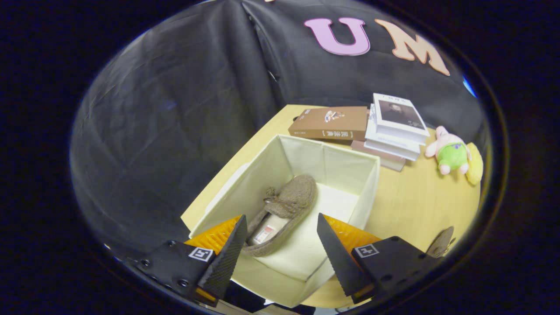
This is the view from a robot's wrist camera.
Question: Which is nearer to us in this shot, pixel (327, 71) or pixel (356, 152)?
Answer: I'd say pixel (356, 152).

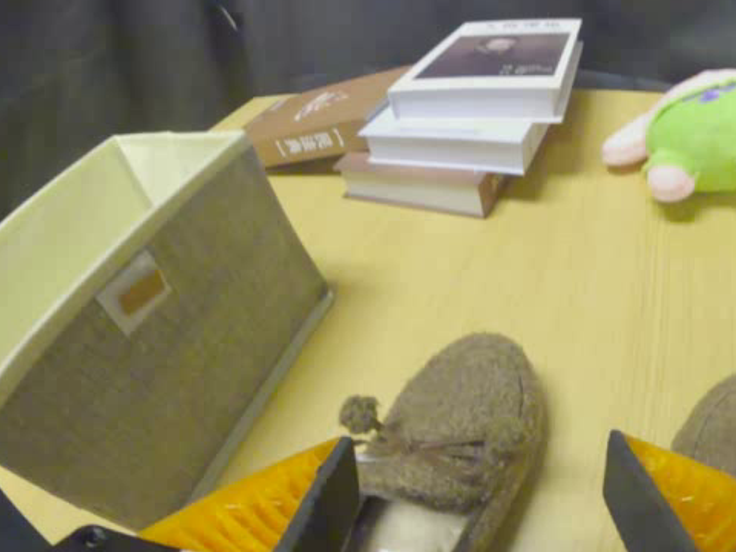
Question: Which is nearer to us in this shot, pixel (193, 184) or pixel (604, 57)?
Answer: I'd say pixel (193, 184).

